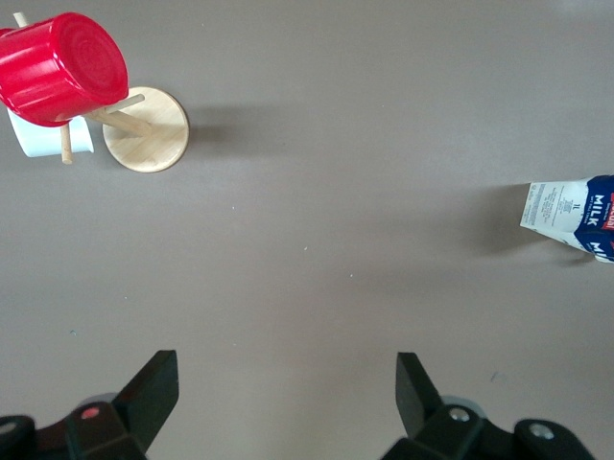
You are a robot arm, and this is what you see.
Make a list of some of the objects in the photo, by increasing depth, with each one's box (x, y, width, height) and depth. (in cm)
- red mug: [0, 12, 129, 114]; 26.6 cm
- white mug: [8, 109, 86, 48]; 44.2 cm
- milk carton: [521, 175, 93, 88]; 47.5 cm
- wooden mug holder: [13, 12, 176, 160]; 54.5 cm

